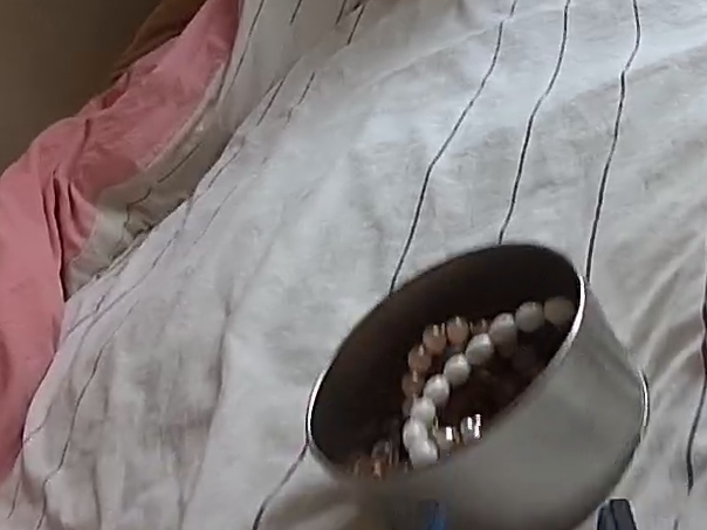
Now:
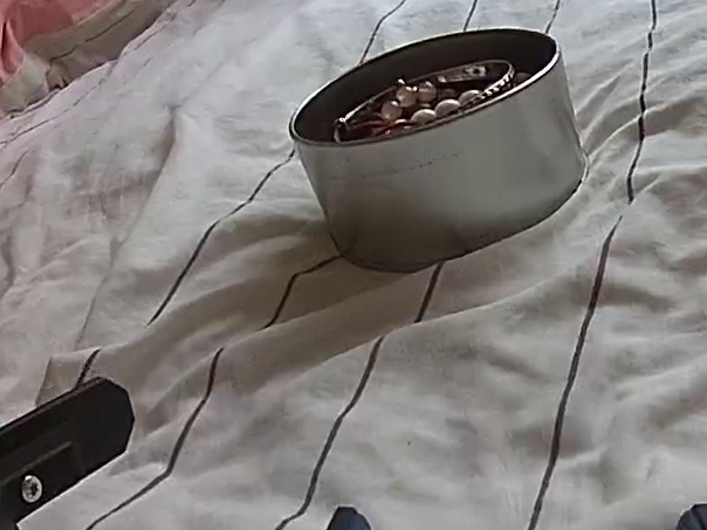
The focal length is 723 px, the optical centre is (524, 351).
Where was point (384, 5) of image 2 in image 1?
[436, 135]
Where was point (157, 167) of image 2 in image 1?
[212, 405]
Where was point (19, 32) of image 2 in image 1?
[86, 191]
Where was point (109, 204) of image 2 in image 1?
[176, 440]
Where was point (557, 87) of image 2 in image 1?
[589, 355]
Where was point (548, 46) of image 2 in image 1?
[576, 287]
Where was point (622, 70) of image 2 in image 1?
[684, 254]
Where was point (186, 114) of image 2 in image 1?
[234, 333]
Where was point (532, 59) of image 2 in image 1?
[564, 291]
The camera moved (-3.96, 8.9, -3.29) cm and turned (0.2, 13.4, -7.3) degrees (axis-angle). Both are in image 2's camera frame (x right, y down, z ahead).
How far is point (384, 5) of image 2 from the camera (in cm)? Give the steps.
Match in image 1: (436, 135)
Lens distortion: too large to triangulate
Estimated depth: about 43.4 cm
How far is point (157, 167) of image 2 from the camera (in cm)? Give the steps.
Match in image 1: (212, 405)
Lens distortion: too large to triangulate
Estimated depth: about 30.3 cm
